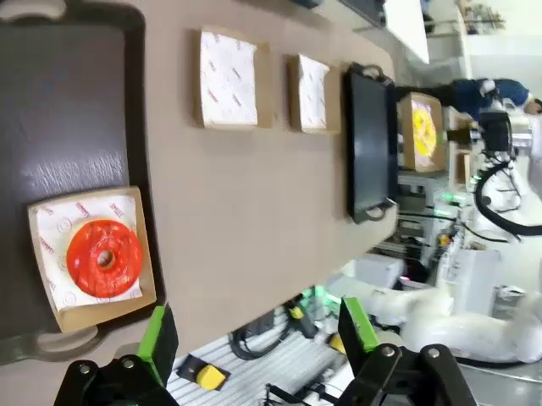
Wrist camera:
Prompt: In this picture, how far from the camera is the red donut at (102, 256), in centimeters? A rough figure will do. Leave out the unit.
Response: 30

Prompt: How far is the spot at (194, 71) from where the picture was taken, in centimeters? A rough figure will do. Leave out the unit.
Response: 40

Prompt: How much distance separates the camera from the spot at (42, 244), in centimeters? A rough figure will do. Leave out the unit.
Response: 26

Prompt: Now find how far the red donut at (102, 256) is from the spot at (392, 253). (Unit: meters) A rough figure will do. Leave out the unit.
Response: 2.30

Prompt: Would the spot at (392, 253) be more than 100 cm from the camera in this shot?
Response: Yes

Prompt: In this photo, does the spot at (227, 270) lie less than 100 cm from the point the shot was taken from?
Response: Yes

